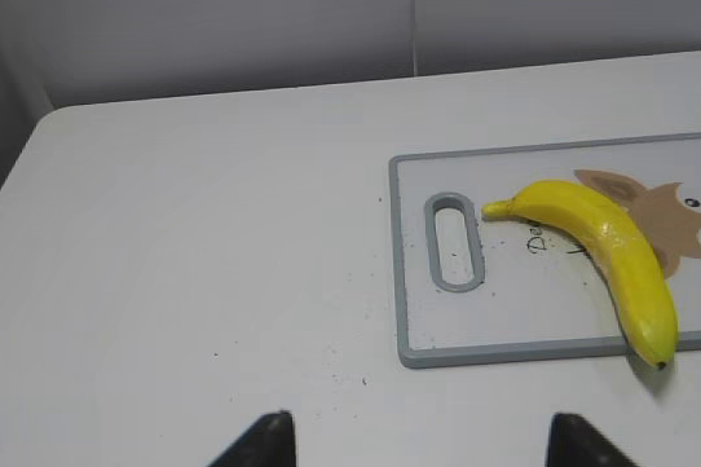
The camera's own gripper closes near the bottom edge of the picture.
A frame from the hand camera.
Is the banana located at (573, 207) on the left or right of the gripper as seen in the photo? Tell me briefly.
Answer: The banana located at (573, 207)? right.
My fingers vs the cutting board located at (489, 291): how far apart, left to right in meters? Tell me briefly.
Answer: 0.054 meters to the right or so.
How deep is the cutting board located at (489, 291) relative to the fingertips, in the gripper's pointing direction in meters? Tell me briefly.
Answer: 0.332 meters ahead.
